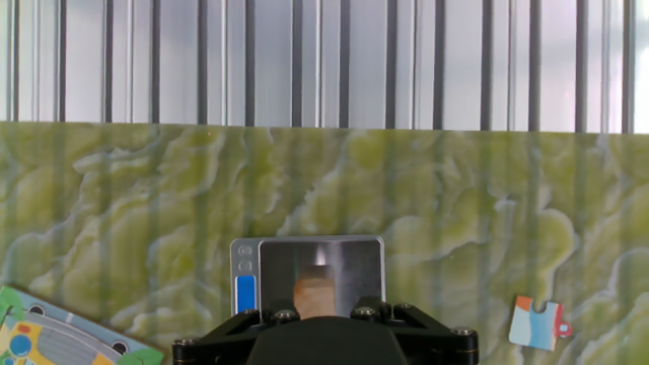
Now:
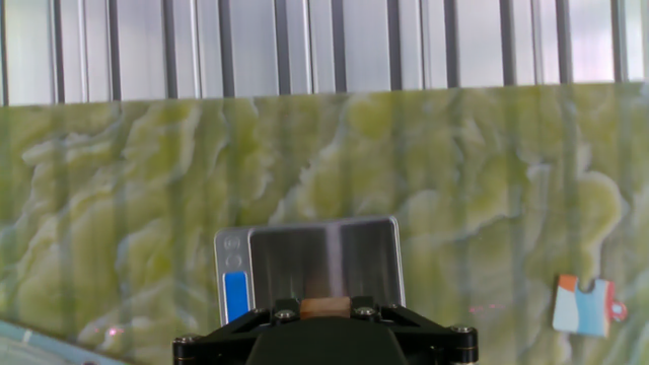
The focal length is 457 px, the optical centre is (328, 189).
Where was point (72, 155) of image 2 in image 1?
[115, 167]
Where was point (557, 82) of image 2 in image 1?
[525, 130]
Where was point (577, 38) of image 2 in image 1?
[545, 93]
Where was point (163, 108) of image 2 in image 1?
[194, 132]
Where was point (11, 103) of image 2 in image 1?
[67, 120]
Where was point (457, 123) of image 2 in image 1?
[439, 159]
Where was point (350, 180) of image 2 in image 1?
[346, 203]
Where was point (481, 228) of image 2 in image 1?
[454, 250]
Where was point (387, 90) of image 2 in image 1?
[382, 128]
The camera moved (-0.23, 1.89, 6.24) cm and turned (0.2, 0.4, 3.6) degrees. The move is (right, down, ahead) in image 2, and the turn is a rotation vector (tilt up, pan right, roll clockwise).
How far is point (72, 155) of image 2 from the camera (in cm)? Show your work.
In image 1: (115, 167)
Lens distortion: small
Without the rotation = (115, 167) rotated by (-0.2, -0.4, -3.6) degrees = (110, 182)
Disparity in x = 110 − 72 = 38 px
Pixels from centre = 110 − 328 = -218 px
Depth = (focal length × move right − pixels from centre × move ahead) ÷ disparity = (457 × (-0.23) − (-218) × 6.24) ÷ 38 = (-105.11 − (-1360.32)) ÷ 38 = 1255.21 ÷ 38 = 33.0 cm
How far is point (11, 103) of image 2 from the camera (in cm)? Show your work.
In image 1: (67, 120)
Lens distortion: small
Without the rotation = (67, 120) rotated by (-0.2, -0.4, -3.6) degrees = (59, 138)
Disparity in x = 59 − 11 = 48 px
Pixels from centre = 59 − 328 = -269 px
Depth = (focal length × move right − pixels from centre × move ahead) ÷ disparity = (457 × (-0.23) − (-269) × 6.24) ÷ 48 = (-105.11 − (-1678.56)) ÷ 48 = 1573.45 ÷ 48 = 32.8 cm
